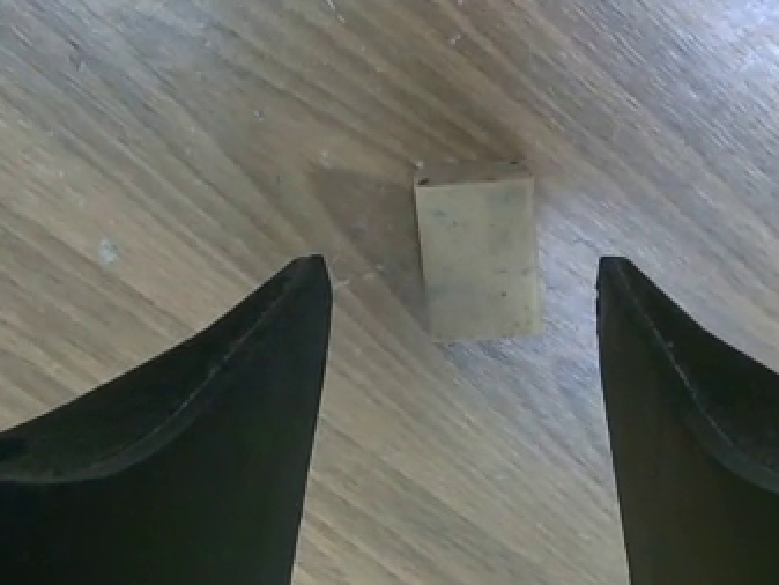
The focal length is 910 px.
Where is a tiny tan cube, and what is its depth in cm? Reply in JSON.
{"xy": [477, 211], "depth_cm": 16.7}
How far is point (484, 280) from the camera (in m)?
0.171
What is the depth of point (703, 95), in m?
0.175
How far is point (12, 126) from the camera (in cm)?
16.9
